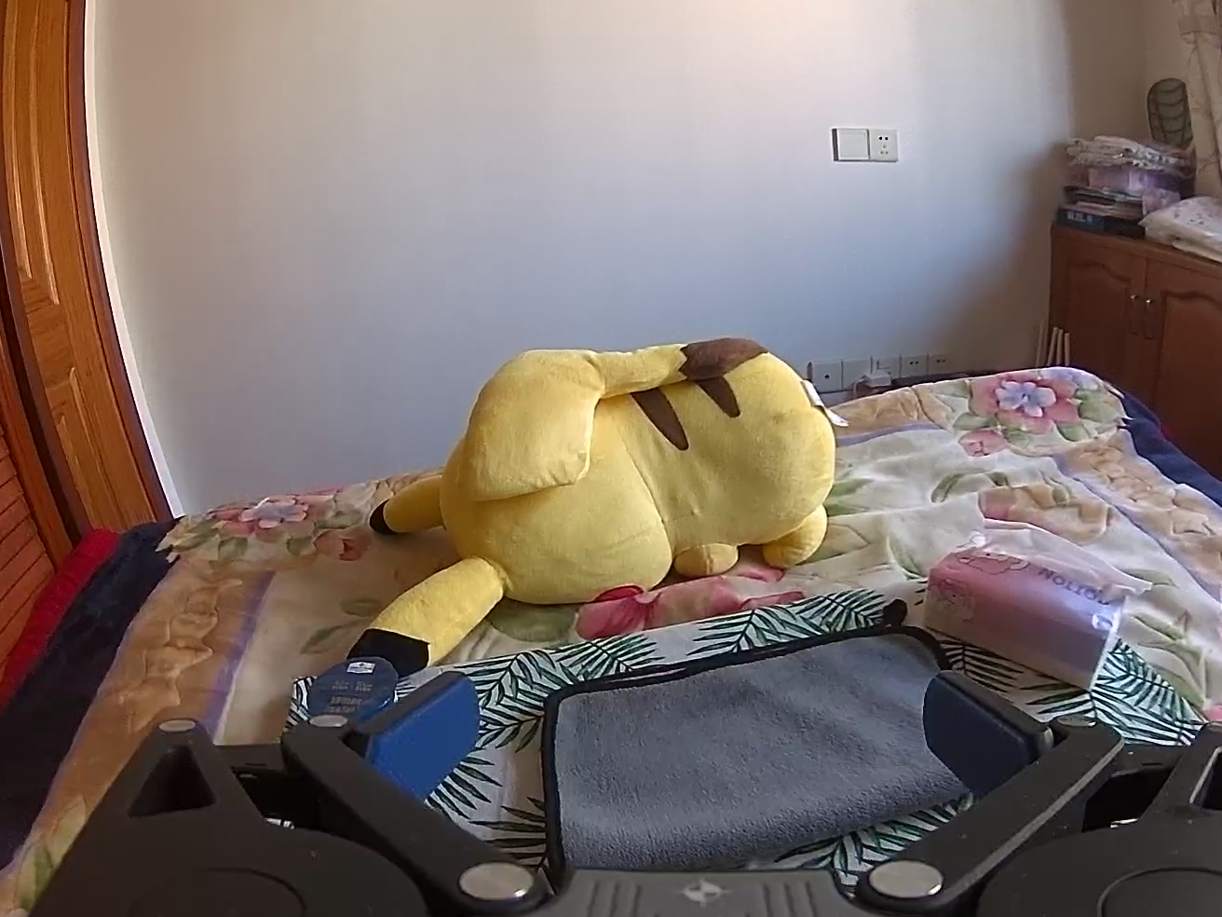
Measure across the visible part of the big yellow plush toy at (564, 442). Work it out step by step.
Real size ~ 22.4 cm
Edge pixels: (539, 352), (606, 590)
Size in the image = sqrt((606 - 539)**2 + (590 - 352)**2) = 247 px
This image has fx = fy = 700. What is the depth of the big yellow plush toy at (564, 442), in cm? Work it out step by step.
Distance = focal length * real size / size in the image = 700 * 22.4 / 247 = 63.5 cm
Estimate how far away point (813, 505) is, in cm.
67.3
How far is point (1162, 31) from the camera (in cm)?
127.4
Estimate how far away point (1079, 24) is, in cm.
136.0
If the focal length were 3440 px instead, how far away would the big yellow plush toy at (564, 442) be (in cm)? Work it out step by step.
Distance = focal length * real size / size in the image = 3440 * 22.4 / 247 = 312.0 cm
